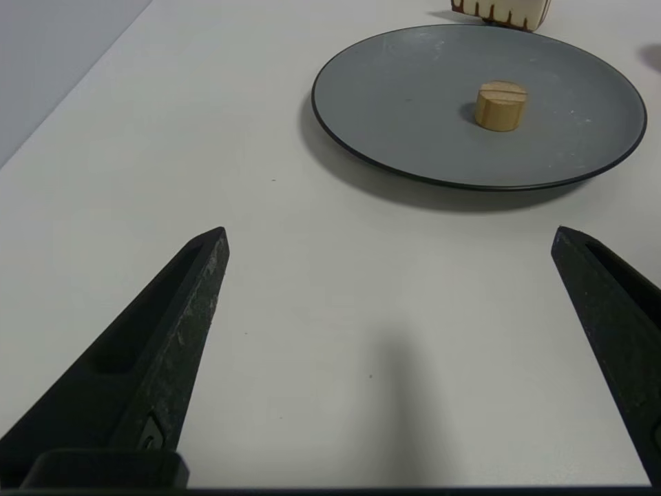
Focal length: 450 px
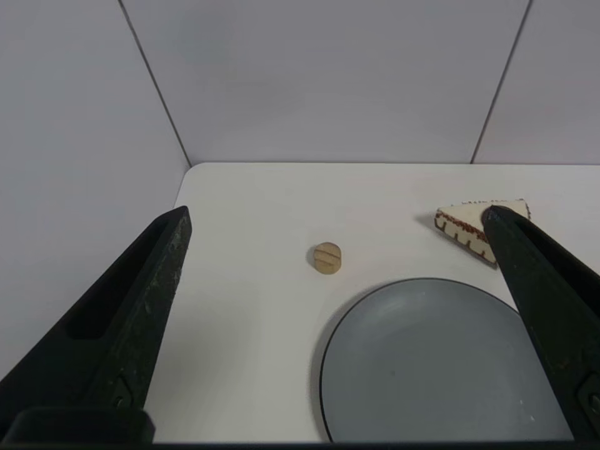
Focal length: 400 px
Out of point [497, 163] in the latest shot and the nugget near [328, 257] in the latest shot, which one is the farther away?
point [497, 163] in the latest shot
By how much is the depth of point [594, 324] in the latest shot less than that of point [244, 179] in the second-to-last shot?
0.212 m
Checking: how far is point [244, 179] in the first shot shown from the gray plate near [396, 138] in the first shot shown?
0.104 m
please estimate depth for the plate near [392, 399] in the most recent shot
0.379 m
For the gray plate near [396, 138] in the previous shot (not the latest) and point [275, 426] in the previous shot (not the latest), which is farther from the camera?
the gray plate near [396, 138] in the previous shot (not the latest)
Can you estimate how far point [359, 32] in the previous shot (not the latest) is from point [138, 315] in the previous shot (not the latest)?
0.411 m
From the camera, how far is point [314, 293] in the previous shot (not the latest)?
0.222 m
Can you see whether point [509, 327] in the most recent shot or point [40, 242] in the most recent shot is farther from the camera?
point [509, 327] in the most recent shot
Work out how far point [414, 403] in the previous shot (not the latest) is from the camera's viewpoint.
0.182 m
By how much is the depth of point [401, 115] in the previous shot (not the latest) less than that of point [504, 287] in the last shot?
0.124 m
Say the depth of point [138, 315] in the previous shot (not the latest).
0.087 m
